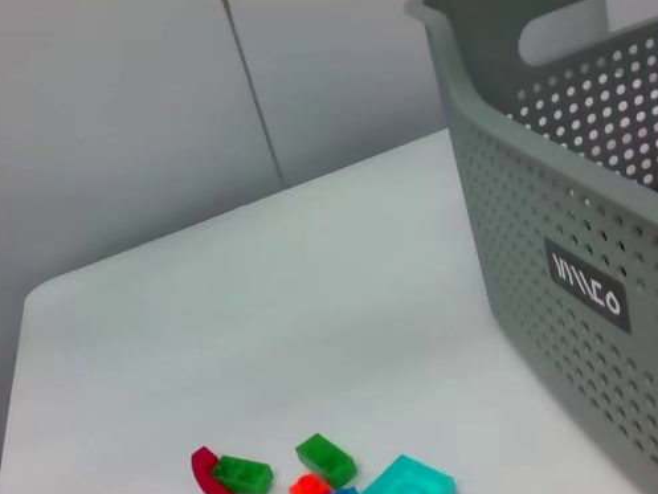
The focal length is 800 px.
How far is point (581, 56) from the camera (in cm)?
46.5
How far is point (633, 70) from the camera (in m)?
0.474
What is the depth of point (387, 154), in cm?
75.9
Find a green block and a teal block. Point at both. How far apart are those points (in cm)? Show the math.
Green block: pixel (319, 454), depth: about 41.8 cm
Teal block: pixel (411, 488), depth: about 38.3 cm
Offset across the image: about 4.1 cm
Depth offset = 41.8 - 38.3 = 3.5 cm
Distance = sqrt(offset across the image^2 + depth offset^2) = sqrt(4.1^2 + 3.5^2) = 5.4 cm
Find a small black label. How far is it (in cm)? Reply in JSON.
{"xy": [591, 285], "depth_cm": 31.1}
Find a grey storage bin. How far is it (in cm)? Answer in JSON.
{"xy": [560, 147], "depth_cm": 30.2}
